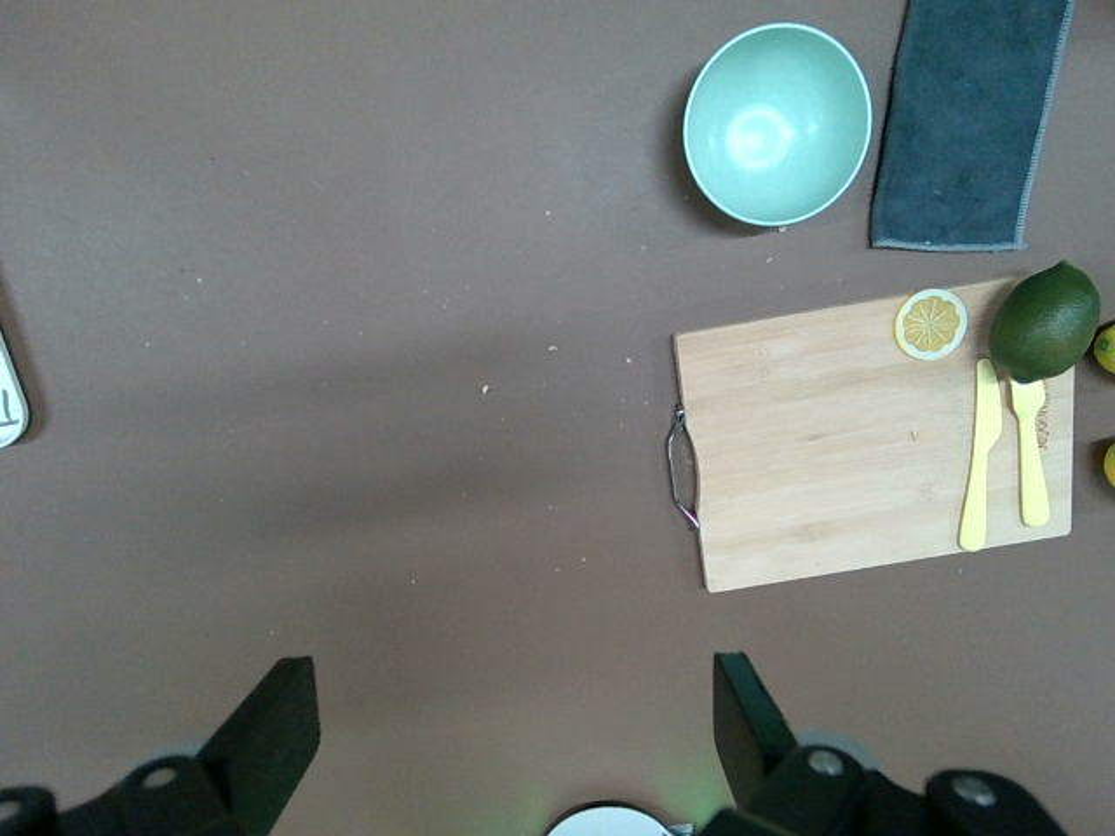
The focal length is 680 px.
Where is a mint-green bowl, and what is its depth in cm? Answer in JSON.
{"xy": [776, 131], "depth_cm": 51.4}
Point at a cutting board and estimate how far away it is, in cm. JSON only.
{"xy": [830, 436], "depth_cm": 57.1}
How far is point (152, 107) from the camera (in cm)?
51.5
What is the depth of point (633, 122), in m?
0.521
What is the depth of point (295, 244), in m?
0.541
